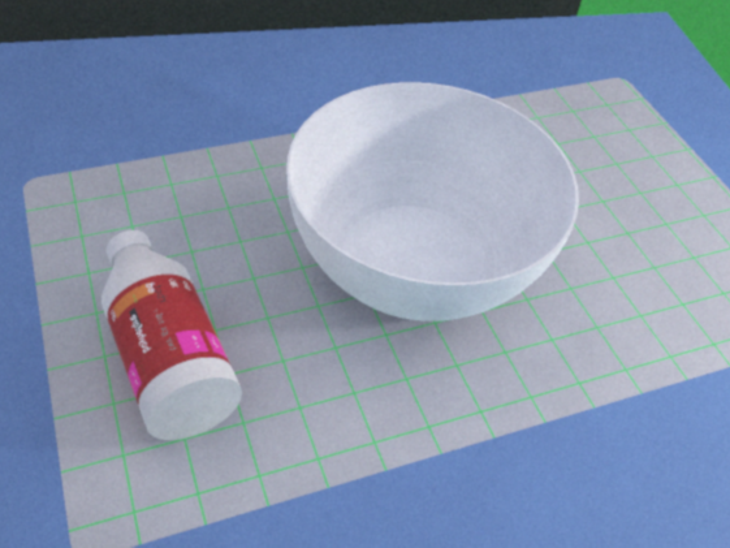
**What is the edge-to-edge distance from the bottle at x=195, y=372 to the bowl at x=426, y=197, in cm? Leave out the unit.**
8

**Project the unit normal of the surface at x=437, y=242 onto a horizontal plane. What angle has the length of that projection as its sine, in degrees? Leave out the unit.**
0

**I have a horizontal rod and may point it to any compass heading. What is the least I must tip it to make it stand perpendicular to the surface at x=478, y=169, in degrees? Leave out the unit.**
31

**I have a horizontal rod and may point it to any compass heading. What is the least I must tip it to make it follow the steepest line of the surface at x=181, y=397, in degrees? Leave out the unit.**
90

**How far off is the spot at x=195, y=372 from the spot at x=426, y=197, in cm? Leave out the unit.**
26

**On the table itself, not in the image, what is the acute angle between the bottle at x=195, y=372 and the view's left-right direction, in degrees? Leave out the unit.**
63

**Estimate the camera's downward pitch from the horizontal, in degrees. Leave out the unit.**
50

